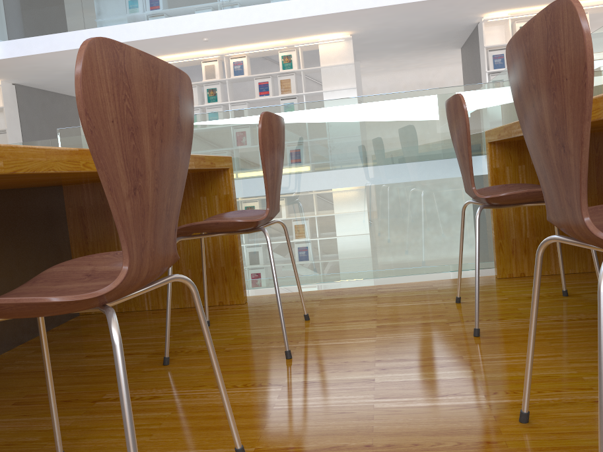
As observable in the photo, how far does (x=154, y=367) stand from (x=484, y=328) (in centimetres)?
97

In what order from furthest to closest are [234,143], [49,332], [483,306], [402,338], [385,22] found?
[385,22], [234,143], [49,332], [483,306], [402,338]

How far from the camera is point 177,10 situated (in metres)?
7.23

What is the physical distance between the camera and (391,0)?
6779 millimetres

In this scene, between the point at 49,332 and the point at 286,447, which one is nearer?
the point at 286,447

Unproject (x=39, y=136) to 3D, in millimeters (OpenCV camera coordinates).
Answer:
(-4352, -1480, 9692)

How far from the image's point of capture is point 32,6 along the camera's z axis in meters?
7.49

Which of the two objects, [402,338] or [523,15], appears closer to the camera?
[402,338]

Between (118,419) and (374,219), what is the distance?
4.68ft

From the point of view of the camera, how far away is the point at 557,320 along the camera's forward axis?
5.75 ft

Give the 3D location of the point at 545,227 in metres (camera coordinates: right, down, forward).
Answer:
(0.98, 0.01, 2.36)

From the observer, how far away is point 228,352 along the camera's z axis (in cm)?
175

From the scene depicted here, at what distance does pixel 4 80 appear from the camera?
887 cm

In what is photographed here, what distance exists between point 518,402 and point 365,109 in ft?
4.89

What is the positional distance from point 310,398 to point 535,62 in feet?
2.85

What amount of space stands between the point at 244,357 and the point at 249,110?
45.5 inches

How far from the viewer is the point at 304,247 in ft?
8.18

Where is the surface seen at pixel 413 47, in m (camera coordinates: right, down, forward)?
(1.81, -2.89, 9.44)

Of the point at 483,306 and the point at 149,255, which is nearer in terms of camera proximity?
the point at 149,255

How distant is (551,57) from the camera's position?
2.47 feet

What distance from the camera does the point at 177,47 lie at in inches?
309

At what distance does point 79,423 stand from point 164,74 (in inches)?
34.7

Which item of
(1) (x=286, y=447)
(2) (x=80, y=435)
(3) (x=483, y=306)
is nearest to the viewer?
(1) (x=286, y=447)
